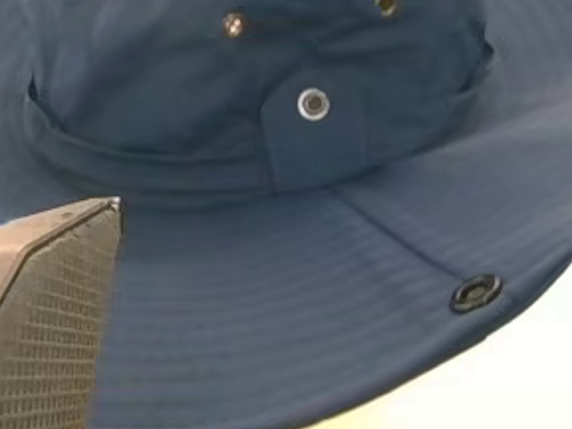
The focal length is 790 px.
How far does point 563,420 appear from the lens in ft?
1.166

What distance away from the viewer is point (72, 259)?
87 mm

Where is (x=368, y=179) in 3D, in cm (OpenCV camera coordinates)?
(2.3, -1.0, 22.1)

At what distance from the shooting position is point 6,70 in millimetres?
242

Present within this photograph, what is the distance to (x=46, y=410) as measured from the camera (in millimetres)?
79

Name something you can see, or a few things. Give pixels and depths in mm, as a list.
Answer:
- cap (257,6): 198 mm

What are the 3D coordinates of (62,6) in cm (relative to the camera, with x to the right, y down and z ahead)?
(-6.1, -5.7, 21.3)

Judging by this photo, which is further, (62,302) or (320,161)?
(320,161)

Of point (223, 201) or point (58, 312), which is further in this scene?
point (223, 201)

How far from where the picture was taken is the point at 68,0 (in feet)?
0.694

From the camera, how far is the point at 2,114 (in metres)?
0.231

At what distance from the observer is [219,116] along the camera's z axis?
0.696 feet

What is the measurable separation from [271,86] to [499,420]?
0.222 metres

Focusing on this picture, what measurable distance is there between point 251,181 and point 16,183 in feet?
0.210

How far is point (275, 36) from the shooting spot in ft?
0.665

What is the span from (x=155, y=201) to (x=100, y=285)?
12.6 cm
